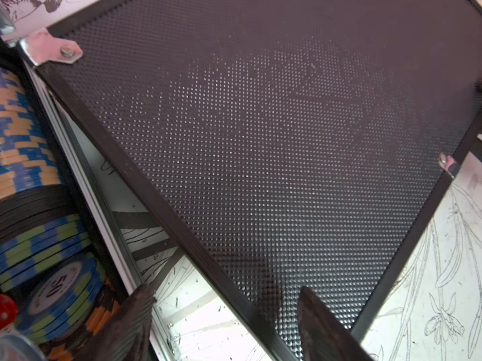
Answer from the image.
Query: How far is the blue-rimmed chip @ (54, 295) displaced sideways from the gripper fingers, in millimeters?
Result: left by 81 mm
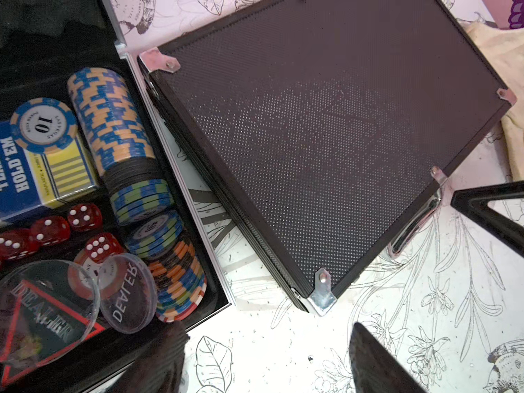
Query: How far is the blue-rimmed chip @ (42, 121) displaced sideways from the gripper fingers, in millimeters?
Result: left by 157 mm
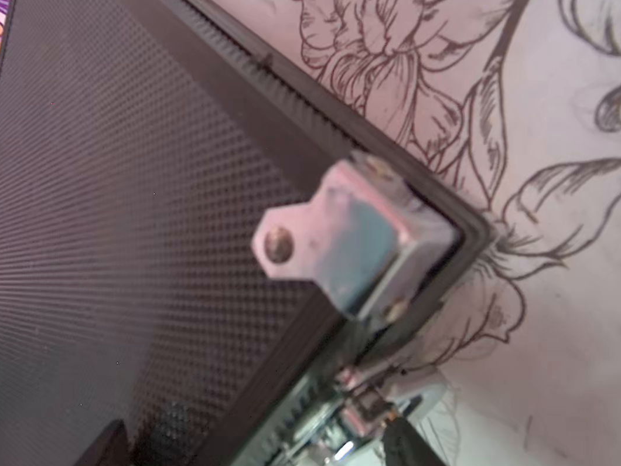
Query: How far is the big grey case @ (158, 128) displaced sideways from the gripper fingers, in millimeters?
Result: left by 25 mm
